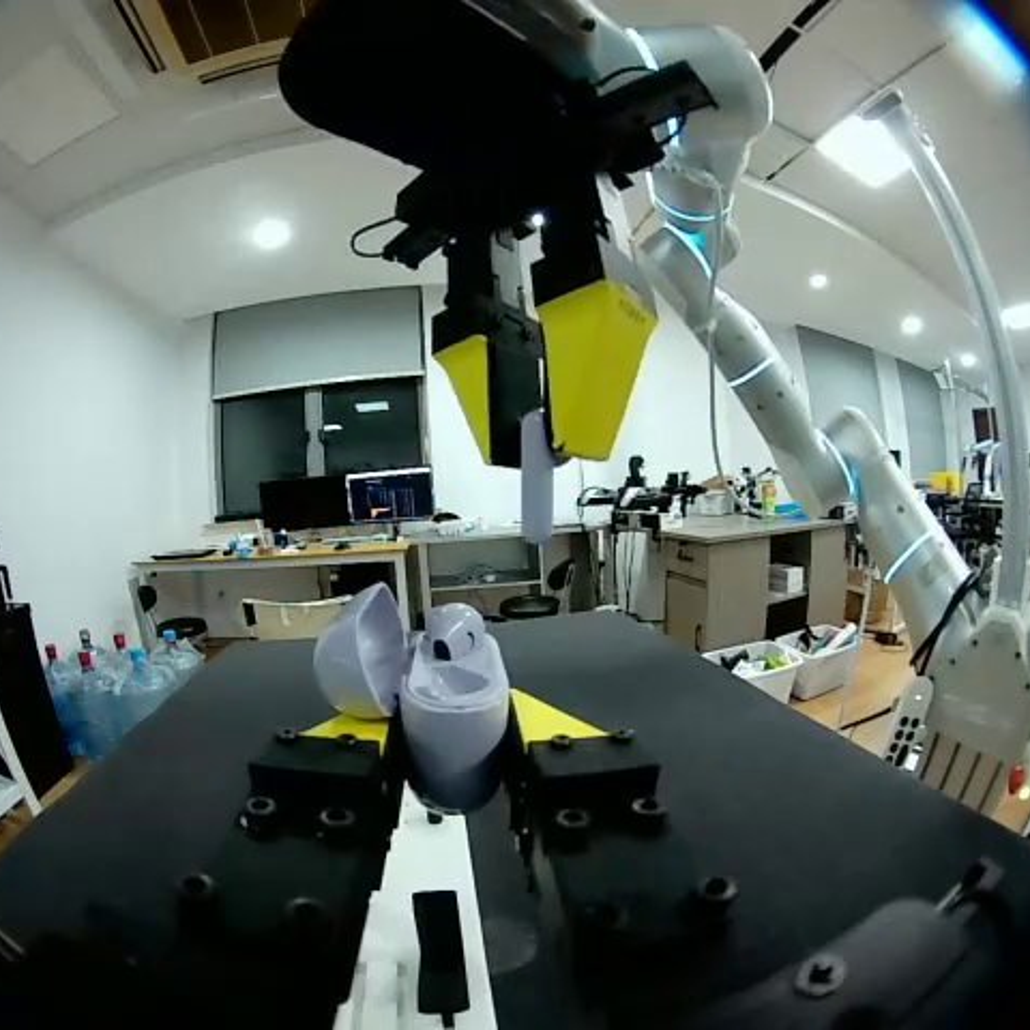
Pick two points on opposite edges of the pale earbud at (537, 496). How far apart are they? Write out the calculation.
Real size ~ 3.0 cm
Endpoints: (537, 410), (537, 543)
Size in the image = 543 - 410 = 133 px
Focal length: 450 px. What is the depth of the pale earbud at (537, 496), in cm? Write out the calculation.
Depth = focal length * real size / size in the image = 450 * 3.0 / 133 = 10.2 cm
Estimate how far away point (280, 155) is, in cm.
132.6
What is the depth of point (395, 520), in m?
2.663
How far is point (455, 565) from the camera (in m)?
2.866
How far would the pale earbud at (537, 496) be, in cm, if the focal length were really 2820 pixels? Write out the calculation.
Depth = focal length * real size / size in the image = 2820 * 3.0 / 133 = 63.6 cm
